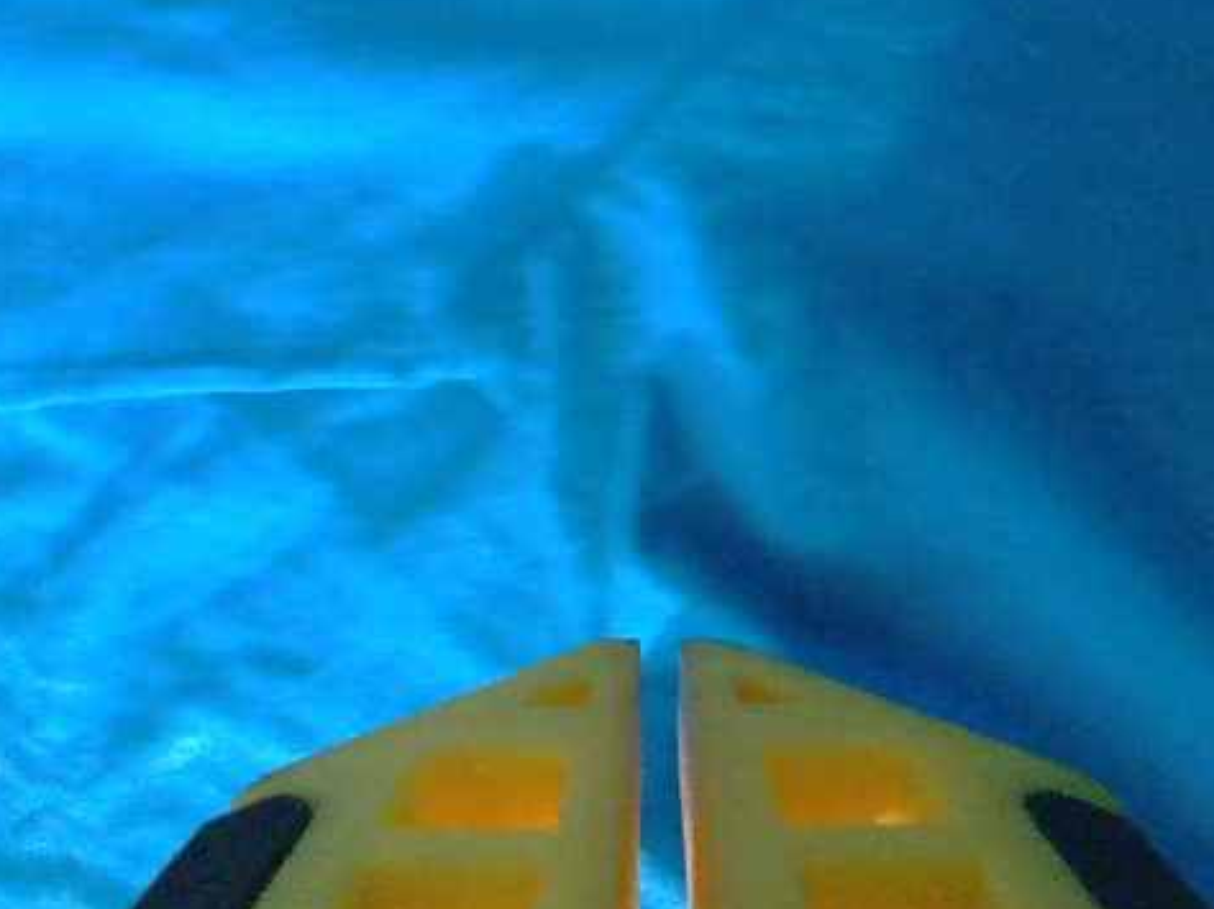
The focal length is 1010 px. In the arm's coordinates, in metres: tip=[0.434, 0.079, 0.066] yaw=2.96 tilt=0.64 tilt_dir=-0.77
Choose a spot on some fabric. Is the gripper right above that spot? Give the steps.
Fabric: pixel (808, 177)
Spot straight below the gripper: (834, 551)
Error right in the image: about -0.004 m
Error up in the image: about 0.047 m
Image right, in the arm's axes = (cos(yaw), sin(yaw)) = (cos(2.96), sin(2.96)) = (-0.984, 0.181)
Image up, in the arm's axes = (-sin(yaw), cos(yaw)) = (-0.181, -0.984)
Move = error right * image right + error up * image up = -0.004 * (-0.984, 0.181) + 0.047 * (-0.181, -0.984) = (-0.005, -0.047) m
New position = tip + move = (0.434, 0.079) + (-0.005, -0.047) = (0.429, 0.032) m
Distance to move = sqrt((-0.005)^2 + (-0.047)^2) = 0.047 m
Lined up (within 0.02 m)? 0.047 >= 0.02, so no
